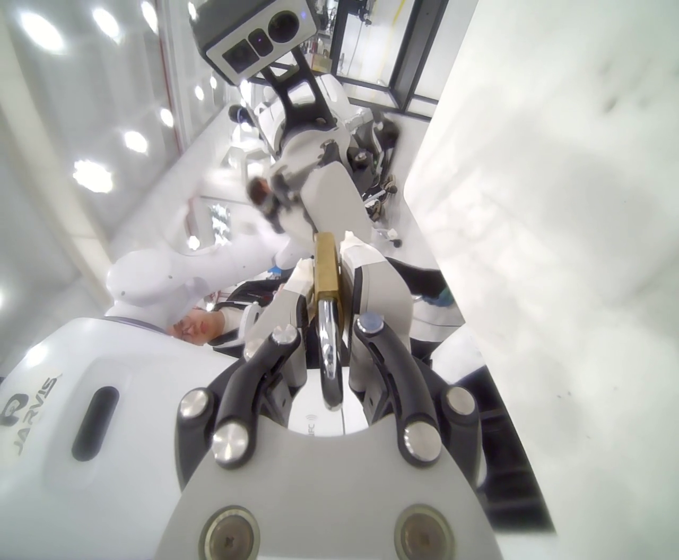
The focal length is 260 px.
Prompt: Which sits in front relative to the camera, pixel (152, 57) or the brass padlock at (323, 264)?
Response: The brass padlock at (323, 264) is closest.

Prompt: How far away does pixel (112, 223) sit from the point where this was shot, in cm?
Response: About 370.0 cm from the camera.

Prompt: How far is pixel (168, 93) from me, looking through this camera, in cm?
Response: The camera is 394.6 cm from pixel (168, 93).

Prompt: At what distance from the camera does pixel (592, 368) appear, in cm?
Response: 17.8 cm or so.

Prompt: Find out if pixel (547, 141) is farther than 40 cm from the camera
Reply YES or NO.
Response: NO.

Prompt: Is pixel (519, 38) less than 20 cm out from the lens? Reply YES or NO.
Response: NO.

